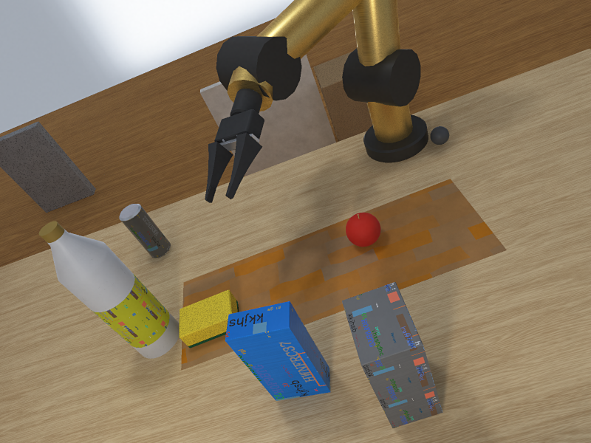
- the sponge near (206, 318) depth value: 31.2 inches.
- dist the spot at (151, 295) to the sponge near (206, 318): 4.2 inches.
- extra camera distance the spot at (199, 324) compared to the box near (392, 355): 12.3 inches.
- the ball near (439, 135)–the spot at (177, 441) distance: 30.1 inches.
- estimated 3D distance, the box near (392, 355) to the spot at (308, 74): 81.9 inches.
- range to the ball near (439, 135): 37.3 inches.
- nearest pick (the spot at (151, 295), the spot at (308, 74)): The spot at (151, 295).
